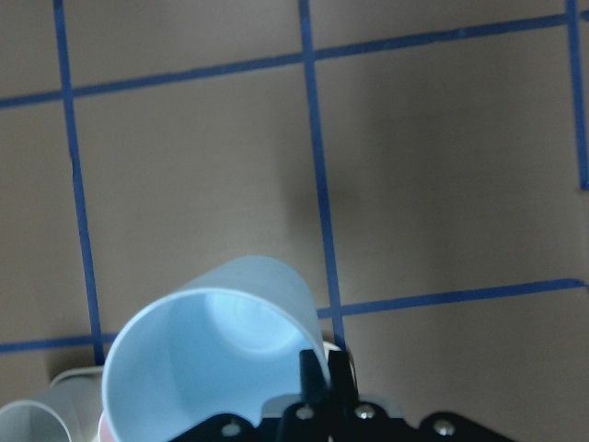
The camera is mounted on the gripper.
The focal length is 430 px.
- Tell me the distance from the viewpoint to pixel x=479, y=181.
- I'd say 16 inches.
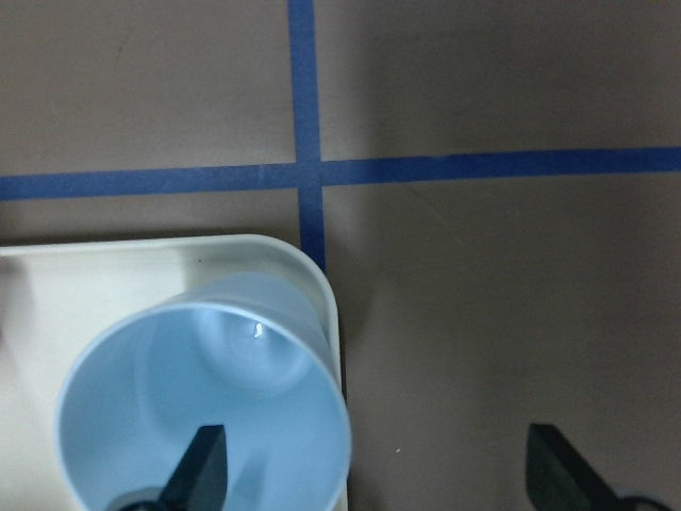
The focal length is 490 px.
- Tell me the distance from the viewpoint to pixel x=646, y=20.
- I'd say 7 inches.
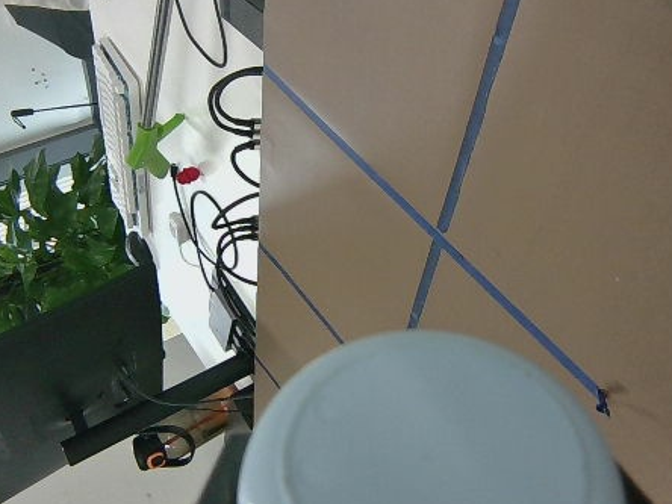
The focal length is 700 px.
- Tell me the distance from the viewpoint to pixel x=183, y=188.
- I'd say 47 inches.
